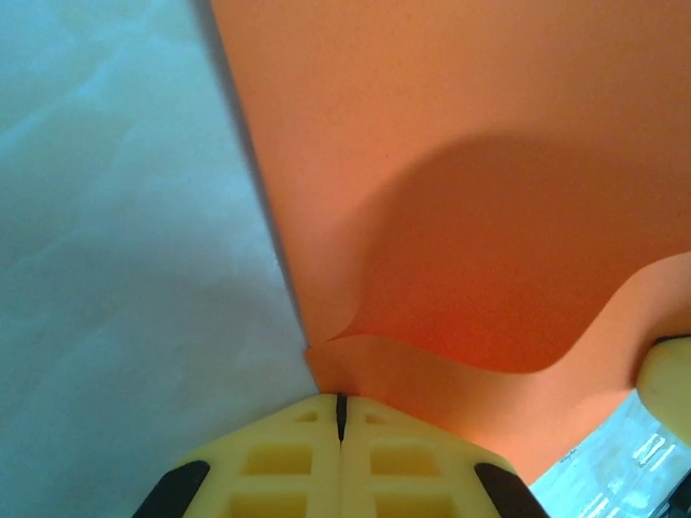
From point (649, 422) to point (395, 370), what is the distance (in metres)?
0.185

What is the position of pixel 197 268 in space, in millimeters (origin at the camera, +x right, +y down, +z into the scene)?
(-23, 1, 69)

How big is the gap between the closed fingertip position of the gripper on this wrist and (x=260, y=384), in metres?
0.022

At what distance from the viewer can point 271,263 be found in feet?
0.248

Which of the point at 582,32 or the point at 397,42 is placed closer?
the point at 397,42

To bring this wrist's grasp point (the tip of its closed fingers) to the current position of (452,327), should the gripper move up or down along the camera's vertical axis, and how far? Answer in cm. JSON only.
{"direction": "up", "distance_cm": 1.9}

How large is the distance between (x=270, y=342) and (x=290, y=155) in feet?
0.114

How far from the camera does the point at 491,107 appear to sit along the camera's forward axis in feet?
0.298

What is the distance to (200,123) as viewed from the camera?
6.3 centimetres

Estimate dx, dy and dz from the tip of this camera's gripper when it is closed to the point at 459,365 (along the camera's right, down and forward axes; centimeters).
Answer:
(2.9, -0.9, 0.9)

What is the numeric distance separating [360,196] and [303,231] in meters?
0.013

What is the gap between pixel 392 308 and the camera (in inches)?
3.60

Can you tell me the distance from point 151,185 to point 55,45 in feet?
0.065

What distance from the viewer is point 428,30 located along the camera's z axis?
0.253 feet

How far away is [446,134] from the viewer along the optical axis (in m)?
0.087

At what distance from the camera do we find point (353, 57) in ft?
0.233

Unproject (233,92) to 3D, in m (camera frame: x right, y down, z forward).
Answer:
(-0.016, -0.026, 0.064)

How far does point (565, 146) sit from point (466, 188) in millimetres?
34

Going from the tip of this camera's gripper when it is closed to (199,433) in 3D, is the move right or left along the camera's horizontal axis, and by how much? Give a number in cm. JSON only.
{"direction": "left", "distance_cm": 2.7}

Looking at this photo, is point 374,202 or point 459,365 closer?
point 374,202

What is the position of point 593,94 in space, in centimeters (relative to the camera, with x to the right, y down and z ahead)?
(6.4, -4.2, 10.6)

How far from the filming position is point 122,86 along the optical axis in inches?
2.22

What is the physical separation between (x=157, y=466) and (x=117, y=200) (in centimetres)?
4.9

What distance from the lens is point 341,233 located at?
0.080 metres
